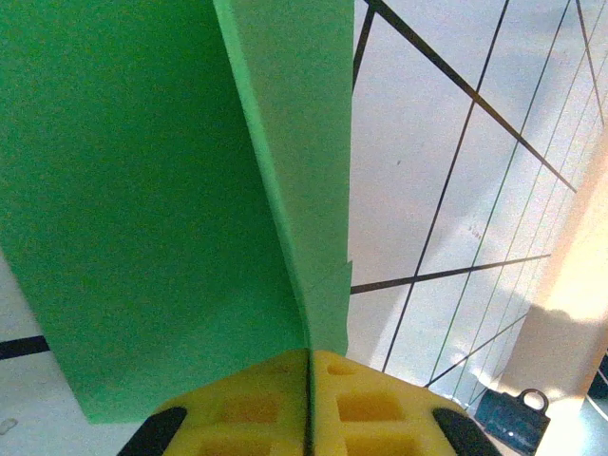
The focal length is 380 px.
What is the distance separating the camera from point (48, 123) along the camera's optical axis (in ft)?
0.210

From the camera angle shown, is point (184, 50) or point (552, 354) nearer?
point (184, 50)

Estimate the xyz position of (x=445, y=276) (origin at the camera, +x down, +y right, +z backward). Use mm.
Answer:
(30, 93, -244)

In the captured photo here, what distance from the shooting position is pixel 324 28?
0.331ft

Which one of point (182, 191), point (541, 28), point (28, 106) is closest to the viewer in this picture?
point (28, 106)

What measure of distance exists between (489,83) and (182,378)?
200 millimetres

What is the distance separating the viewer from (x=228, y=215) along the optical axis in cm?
9.8

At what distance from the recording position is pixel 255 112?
0.307 feet

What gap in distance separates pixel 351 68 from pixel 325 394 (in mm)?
93

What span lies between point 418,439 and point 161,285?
6.4 cm

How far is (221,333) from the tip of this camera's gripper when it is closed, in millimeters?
29

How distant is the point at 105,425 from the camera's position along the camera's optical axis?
0.307 ft

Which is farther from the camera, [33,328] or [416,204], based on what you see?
[416,204]

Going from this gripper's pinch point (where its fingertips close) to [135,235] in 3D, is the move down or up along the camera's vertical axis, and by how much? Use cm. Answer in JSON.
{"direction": "up", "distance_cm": 3.3}

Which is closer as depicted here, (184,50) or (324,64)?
(184,50)

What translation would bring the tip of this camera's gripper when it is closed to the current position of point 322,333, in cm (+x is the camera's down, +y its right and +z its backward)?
(0.8, 0.7, -5.9)

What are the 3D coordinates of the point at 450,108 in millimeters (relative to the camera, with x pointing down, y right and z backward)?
(-56, 69, -174)

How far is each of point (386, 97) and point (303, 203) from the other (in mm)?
52

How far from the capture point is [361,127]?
5.09 inches

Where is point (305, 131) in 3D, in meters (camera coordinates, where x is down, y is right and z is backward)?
(-0.028, 0.001, -0.108)

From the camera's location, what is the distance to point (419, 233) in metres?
0.193

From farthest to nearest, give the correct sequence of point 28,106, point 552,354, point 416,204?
1. point 552,354
2. point 416,204
3. point 28,106

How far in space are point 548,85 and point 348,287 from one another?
0.784 feet

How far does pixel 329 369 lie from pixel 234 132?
59mm

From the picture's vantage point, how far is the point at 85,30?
0.209ft

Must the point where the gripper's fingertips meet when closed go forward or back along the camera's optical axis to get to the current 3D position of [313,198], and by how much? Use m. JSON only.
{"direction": "forward", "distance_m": 0.027}

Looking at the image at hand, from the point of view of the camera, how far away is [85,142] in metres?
0.069
